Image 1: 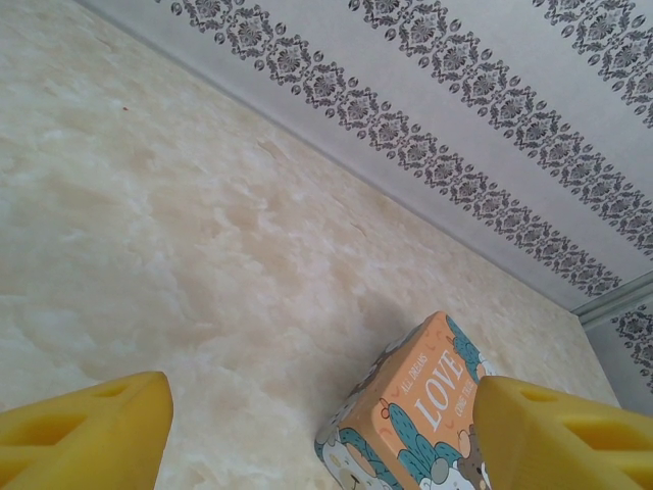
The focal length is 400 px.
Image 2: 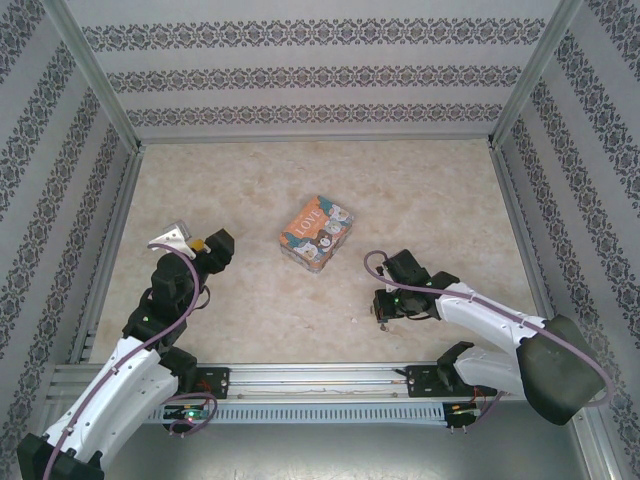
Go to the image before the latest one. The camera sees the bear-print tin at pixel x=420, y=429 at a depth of 28.8 cm.
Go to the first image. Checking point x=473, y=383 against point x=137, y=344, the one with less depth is point x=137, y=344.
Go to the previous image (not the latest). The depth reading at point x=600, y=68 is 53.7 cm.
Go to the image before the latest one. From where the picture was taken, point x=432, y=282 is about 57.0 cm away.
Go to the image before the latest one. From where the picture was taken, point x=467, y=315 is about 57.1 cm away.
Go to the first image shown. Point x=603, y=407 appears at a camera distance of 7.3 cm.
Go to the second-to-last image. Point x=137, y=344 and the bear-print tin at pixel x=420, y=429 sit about 21.0 cm from each other.
